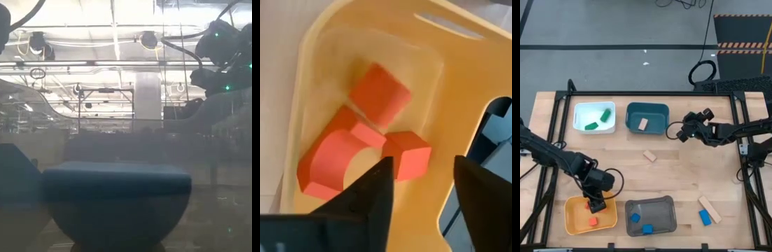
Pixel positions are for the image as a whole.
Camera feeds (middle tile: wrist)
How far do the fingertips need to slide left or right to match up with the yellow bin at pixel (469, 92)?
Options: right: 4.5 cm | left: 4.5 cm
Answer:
right: 4.5 cm
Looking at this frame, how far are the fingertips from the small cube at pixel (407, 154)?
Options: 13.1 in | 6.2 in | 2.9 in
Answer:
2.9 in
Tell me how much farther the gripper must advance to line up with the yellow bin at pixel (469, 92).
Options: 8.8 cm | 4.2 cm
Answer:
8.8 cm
